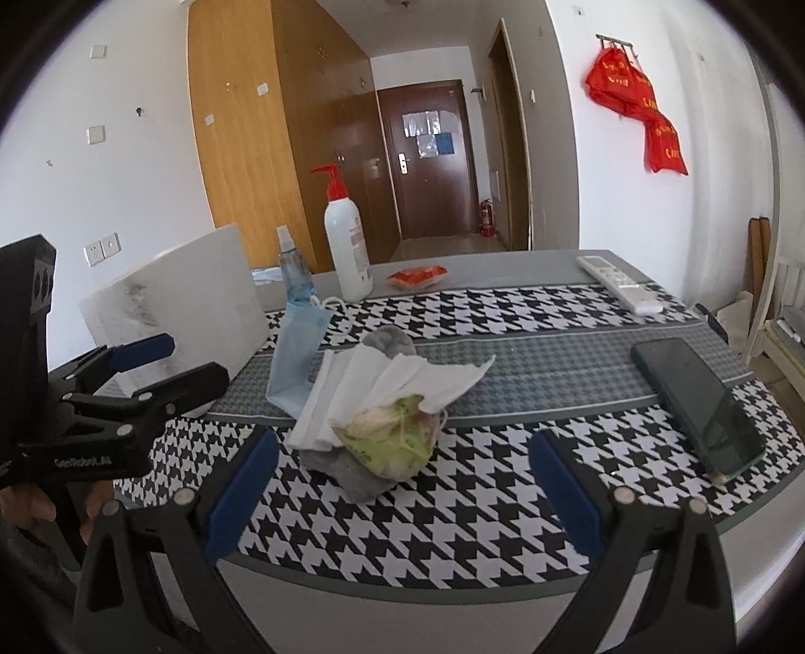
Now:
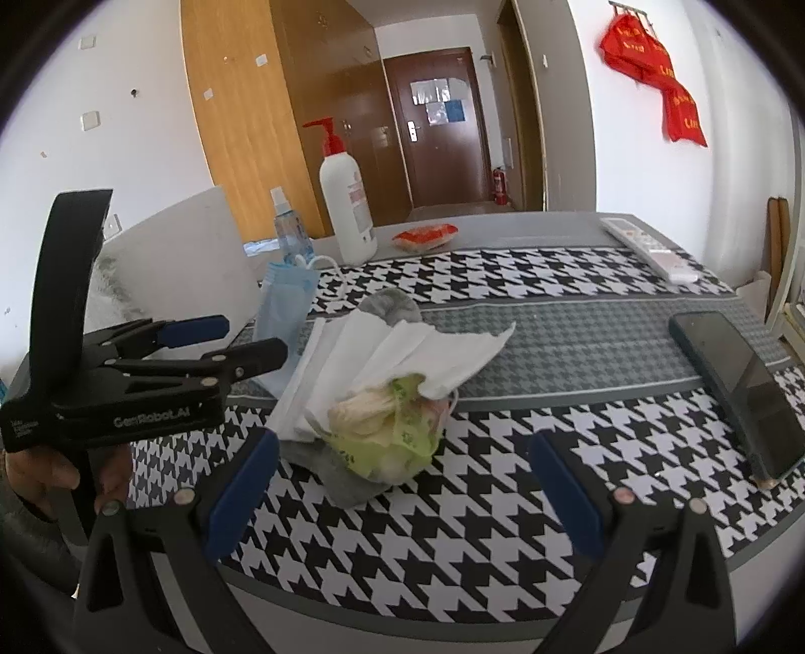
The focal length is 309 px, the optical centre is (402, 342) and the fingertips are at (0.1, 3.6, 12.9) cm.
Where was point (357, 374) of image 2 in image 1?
[365, 396]
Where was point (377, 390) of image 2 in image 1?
[386, 407]
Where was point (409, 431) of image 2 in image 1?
[411, 439]
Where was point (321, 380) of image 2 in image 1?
[335, 401]
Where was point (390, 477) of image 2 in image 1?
[397, 475]
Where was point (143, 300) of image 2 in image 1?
[169, 325]
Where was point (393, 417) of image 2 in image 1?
[399, 428]
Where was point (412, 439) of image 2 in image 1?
[413, 445]
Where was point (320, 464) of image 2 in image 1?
[336, 469]
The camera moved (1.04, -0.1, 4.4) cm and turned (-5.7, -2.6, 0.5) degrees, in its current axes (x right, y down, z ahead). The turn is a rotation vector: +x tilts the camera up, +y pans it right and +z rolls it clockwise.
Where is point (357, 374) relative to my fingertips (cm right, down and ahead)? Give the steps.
Match in image 1: (365, 396)
Lens distortion: small
Without the rotation = (365, 396) rotated by (5.7, 2.6, -0.5) degrees = (380, 365)
Shift in x = 380 - 357 = 23 px
Pixels from centre = 380 - 402 = -22 px
Depth = (focal length · move right - pixels from centre · move ahead) / shift = (309 · 1.04 - (-22) · 4.4) / 23 = (321.36 - (-96.8)) / 23 = 418.16 / 23 = 18.2 cm
Right of the camera = (x - centre x) · depth / focal length = (357 - 402) · 18.2 / 309 = -2.7 cm
Down from the camera = (y - centre y) · depth / focal length = (374 - 342) · 18.2 / 309 = 1.9 cm
From the fingertips = (right, down, depth) - fingertips = (-2.7, 1.9, 18.2) - (0.1, 3.6, 12.9) = (-2.8, -1.7, 5.3) cm
Is that point where the fingertips would close? no
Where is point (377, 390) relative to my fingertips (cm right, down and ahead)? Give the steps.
Match in image 1: (386, 407)
Lens distortion: small
Without the rotation = (386, 407) rotated by (5.7, 2.6, -0.5) degrees = (401, 375)
Shift in x = 401 - 377 = 24 px
Pixels from centre = 401 - 402 = -1 px
Depth = (focal length · move right - pixels from centre · move ahead) / shift = (309 · 1.04 - (-1) · 4.4) / 24 = (321.36 - (-4.4)) / 24 = 325.76 / 24 = 13.6 cm
Right of the camera = (x - centre x) · depth / focal length = (377 - 402) · 13.6 / 309 = -1.1 cm
Down from the camera = (y - centre y) · depth / focal length = (390 - 342) · 13.6 / 309 = 2.1 cm
From the fingertips = (right, down, depth) - fingertips = (-1.1, 2.1, 13.6) - (0.1, 3.6, 12.9) = (-1.2, -1.5, 0.7) cm
Is that point where the fingertips would close? maybe
